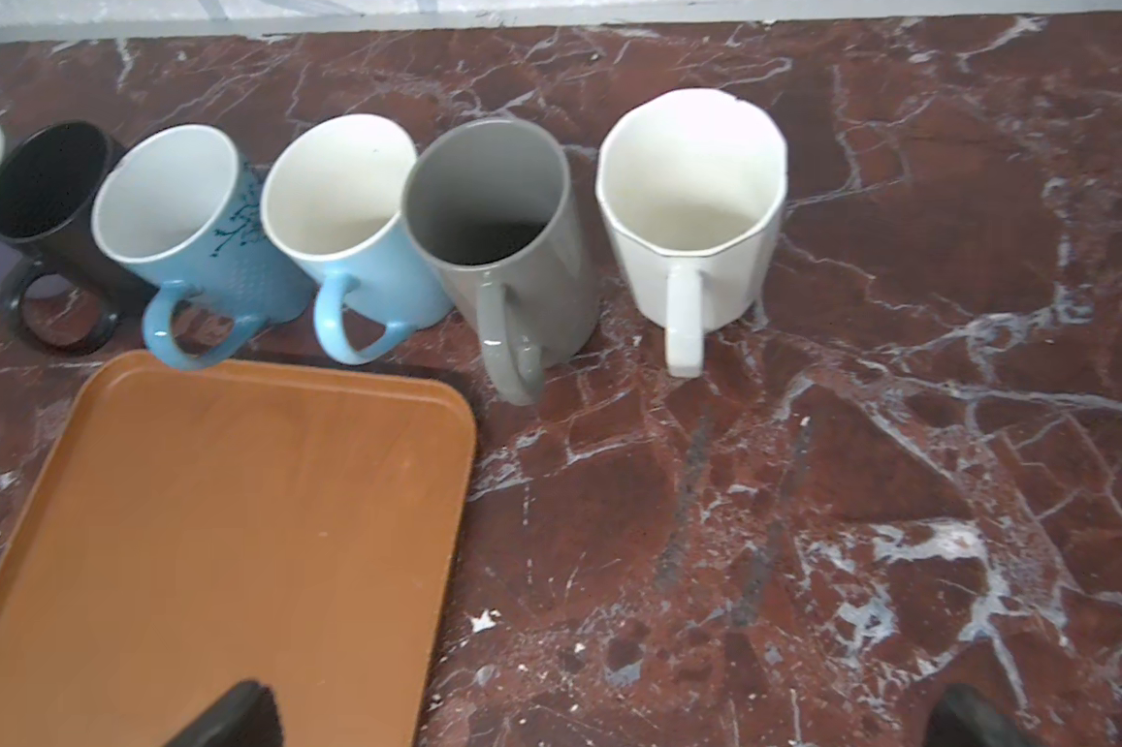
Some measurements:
the grey mug near (490, 210), width
Tell me briefly. -> The span of the grey mug near (490, 210) from edge to edge is 0.07 m.
How far from the camera would you say the orange tray is? Tell me briefly. -> The depth of the orange tray is 0.38 m.
How long does the grey mug near (490, 210) measure from end to end? Tell me briefly. -> The longest measurement of the grey mug near (490, 210) is around 0.13 m.
